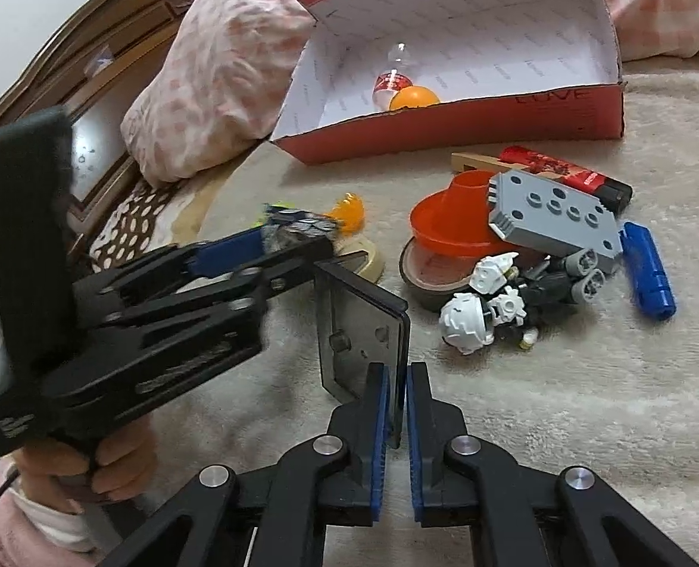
Out of the spot at pixel x=599, y=538 and the spot at pixel x=144, y=65, the one further from the camera is the spot at pixel x=144, y=65.
Out of the spot at pixel x=148, y=308 and the spot at pixel x=159, y=218, the one further from the camera is the spot at pixel x=159, y=218.
Out of the spot at pixel x=187, y=58 and the spot at pixel x=339, y=253, the one further from the camera is the spot at pixel x=187, y=58.
From the lens, the spot at pixel x=383, y=375 is about 11.2 cm away.
Measured point to point, the spot at pixel x=148, y=308 and the spot at pixel x=159, y=218 are 49.2 cm apart.
